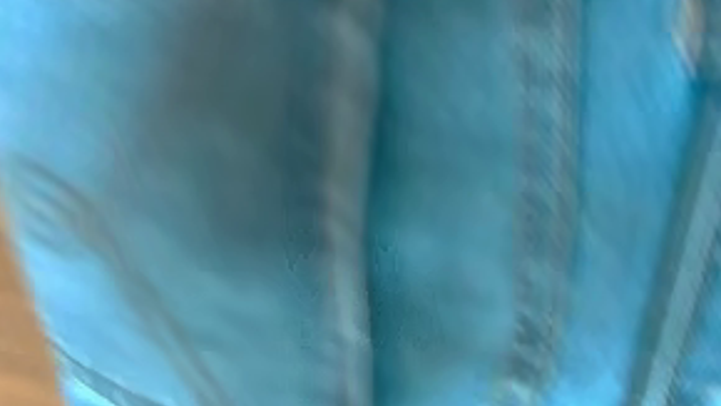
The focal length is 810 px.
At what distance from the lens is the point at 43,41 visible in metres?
0.242

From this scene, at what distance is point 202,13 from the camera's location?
22.7cm

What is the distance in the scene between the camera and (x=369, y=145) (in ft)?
0.748

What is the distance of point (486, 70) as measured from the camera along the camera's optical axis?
0.211 m

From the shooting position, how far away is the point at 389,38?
8.48 inches

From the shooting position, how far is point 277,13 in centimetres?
22.2

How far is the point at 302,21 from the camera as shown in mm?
221

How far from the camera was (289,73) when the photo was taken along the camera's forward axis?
0.227 m

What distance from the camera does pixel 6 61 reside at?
24.8cm

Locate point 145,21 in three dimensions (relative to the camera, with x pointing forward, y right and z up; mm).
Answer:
(232, -59, 50)
